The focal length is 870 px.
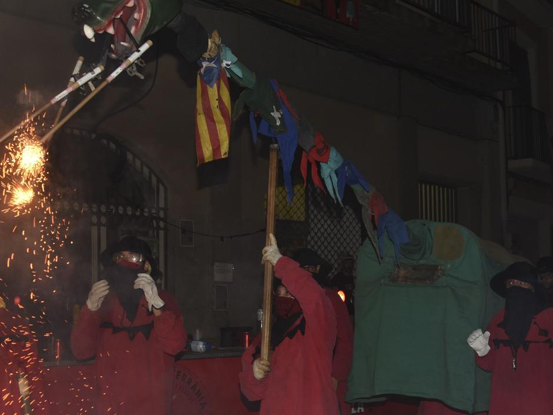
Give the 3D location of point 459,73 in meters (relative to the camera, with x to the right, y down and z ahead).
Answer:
(3.31, -2.42, 16.27)

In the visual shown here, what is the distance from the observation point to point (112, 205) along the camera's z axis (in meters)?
10.2

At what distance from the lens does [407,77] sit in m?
15.5

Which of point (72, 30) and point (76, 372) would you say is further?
point (72, 30)

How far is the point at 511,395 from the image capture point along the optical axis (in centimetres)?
621

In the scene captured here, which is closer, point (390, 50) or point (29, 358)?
point (29, 358)

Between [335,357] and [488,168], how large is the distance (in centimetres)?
1152

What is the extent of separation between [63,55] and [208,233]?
290 centimetres

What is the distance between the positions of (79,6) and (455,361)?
152 inches

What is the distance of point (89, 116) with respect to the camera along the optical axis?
391 inches

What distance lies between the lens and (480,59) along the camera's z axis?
57.8ft

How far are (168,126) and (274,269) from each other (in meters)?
5.99

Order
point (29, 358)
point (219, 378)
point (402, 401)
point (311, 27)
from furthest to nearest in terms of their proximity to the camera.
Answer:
point (311, 27) > point (402, 401) > point (219, 378) > point (29, 358)

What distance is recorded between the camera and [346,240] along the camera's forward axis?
1392 cm

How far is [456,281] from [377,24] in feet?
25.4

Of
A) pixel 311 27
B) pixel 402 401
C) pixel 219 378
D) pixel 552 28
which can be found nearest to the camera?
pixel 219 378

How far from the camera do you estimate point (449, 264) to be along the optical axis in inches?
267

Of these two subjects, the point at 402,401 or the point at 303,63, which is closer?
the point at 402,401

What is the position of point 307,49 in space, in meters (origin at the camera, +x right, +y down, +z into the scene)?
(0.45, -2.33, 13.07)

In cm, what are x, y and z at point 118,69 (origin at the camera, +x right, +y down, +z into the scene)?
(-91, -79, 502)

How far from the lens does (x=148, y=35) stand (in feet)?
15.5

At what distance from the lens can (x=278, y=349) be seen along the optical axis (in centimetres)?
527

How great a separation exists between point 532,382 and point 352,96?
8346 millimetres
